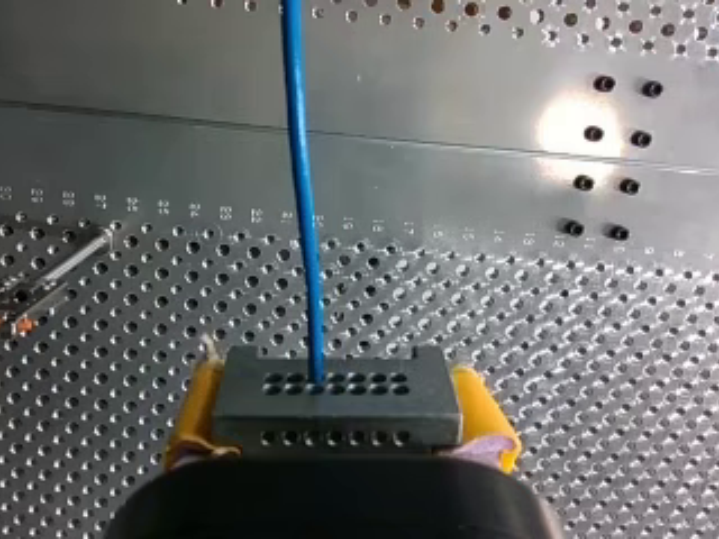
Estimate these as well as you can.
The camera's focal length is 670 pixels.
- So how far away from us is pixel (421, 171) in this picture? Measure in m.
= 0.436
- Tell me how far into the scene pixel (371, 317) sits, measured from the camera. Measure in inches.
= 18.3
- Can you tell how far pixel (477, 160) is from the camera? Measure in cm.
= 43.6
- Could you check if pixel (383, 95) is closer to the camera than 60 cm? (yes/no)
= Yes.
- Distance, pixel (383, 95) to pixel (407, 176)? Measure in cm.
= 5.2
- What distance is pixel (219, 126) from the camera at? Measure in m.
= 0.422
